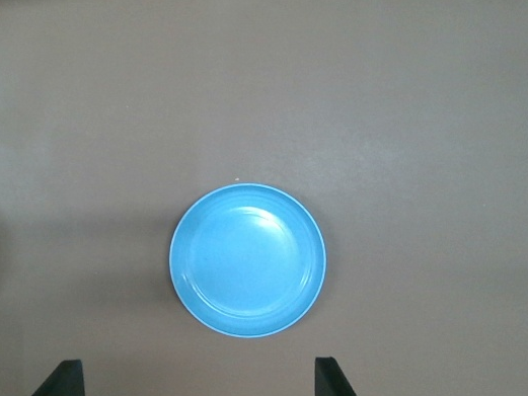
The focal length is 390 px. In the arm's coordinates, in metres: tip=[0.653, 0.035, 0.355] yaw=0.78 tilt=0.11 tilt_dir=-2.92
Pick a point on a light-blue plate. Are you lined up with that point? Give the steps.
Light-blue plate: at (248, 255)
Spot straight below the gripper: (240, 253)
Error right in the image ≈ 0.010 m
Error up in the image ≈ -0.003 m
Image right, in the arm's axes = (cos(yaw), sin(yaw)) = (cos(0.78), sin(0.78)) = (0.711, 0.703)
Image up, in the arm's axes = (-sin(yaw), cos(yaw)) = (-0.703, 0.711)
Move = error right × image right + error up × image up = 0.010 × (0.711, 0.703) + (-0.003) × (-0.703, 0.711) = (0.009, 0.005) m
Target = tip + move = (0.653, 0.035) + (0.009, 0.005) = (0.662, 0.040) m
Distance to move = √(0.009² + 0.005²) = 0.010 m
Lined up (within 0.02 m)? 0.010 < 0.02, so yes
